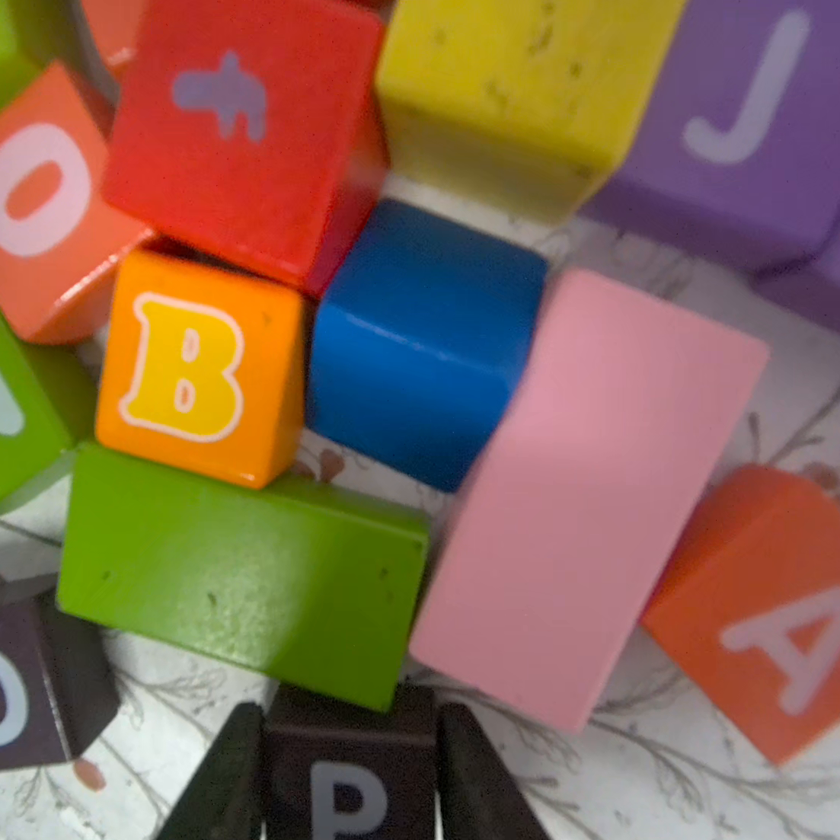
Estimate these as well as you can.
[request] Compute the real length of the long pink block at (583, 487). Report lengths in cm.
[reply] 6.1
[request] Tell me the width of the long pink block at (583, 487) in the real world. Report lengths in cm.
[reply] 3.0
